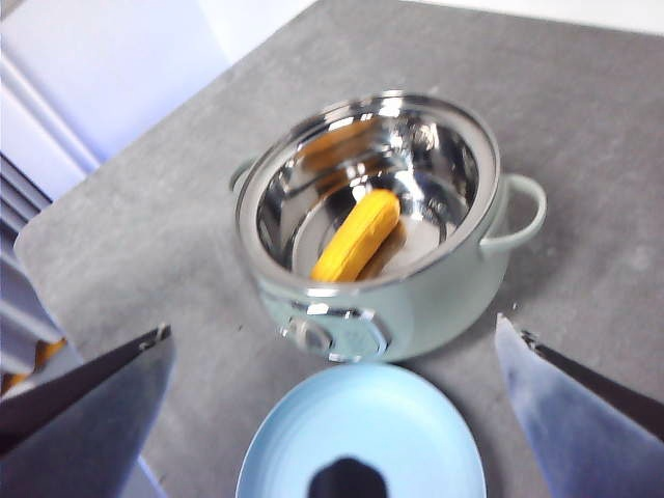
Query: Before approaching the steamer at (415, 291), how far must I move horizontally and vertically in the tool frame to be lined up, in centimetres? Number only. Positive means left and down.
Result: [-5.7, 8.3]
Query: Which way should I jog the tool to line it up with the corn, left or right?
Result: right
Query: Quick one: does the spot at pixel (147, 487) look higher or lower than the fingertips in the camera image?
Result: lower
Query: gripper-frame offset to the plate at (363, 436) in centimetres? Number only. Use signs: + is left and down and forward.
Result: [-2.1, 22.4, 20.1]
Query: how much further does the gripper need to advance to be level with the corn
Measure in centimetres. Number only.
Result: 30.0
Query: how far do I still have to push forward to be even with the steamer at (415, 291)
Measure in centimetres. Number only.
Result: 19.7
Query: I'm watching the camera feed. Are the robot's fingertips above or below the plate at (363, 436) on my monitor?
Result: above
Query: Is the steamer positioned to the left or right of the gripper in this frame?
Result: right
